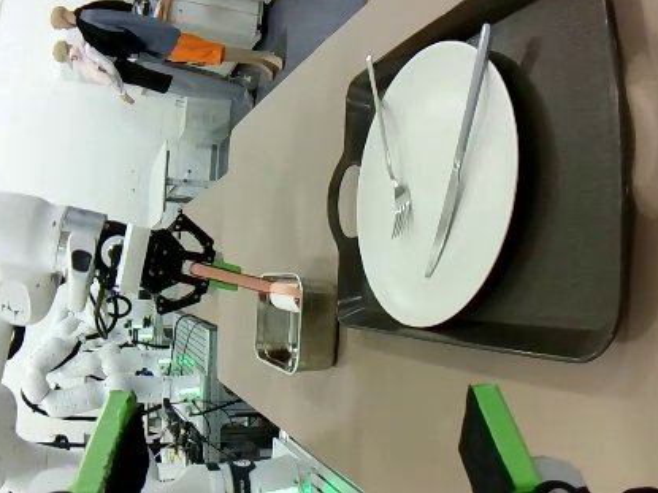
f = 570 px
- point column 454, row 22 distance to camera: 48.1 cm.
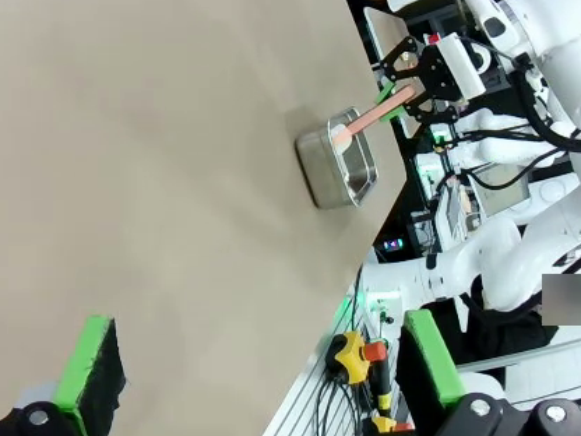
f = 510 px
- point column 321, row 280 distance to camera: 66.2 cm.
